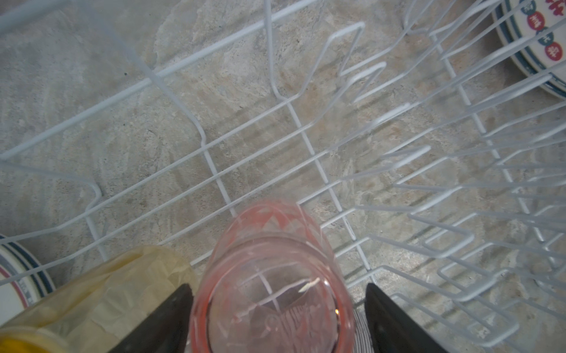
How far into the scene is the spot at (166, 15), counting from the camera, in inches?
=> 7.7 in
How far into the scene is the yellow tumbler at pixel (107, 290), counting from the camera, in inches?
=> 4.1 in
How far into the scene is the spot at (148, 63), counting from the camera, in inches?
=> 7.6 in
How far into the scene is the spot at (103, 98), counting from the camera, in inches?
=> 7.5 in
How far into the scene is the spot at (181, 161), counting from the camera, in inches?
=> 6.8 in
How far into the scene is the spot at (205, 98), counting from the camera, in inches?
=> 7.6 in
